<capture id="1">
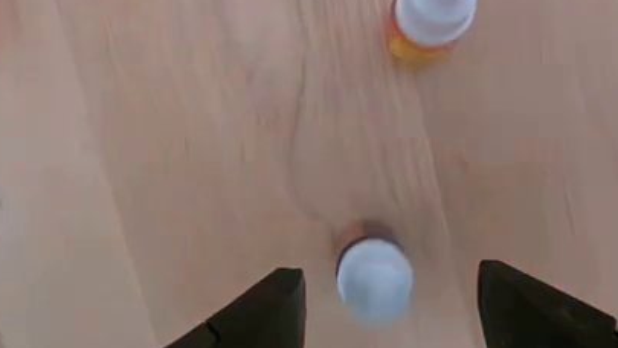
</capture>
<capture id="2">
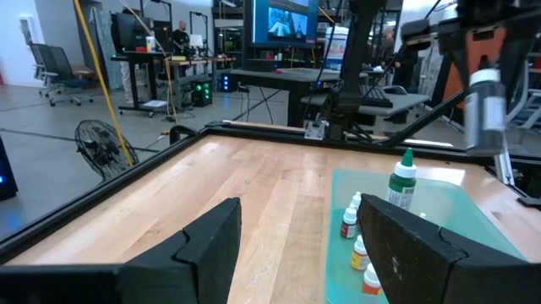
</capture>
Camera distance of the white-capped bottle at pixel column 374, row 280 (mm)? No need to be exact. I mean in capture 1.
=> 105 mm or so.
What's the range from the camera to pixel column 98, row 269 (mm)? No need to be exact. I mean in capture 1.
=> It's roughly 149 mm from the lens.
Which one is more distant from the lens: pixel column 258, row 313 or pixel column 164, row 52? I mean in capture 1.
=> It would be pixel column 164, row 52.
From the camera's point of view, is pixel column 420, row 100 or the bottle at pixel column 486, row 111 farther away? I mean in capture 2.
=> It would be pixel column 420, row 100.
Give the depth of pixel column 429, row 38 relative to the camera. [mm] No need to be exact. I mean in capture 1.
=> Estimated at 112 mm.
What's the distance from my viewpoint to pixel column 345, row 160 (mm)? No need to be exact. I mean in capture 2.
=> Roughly 671 mm.
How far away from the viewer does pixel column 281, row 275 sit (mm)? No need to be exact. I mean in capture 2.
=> Its depth is about 314 mm.
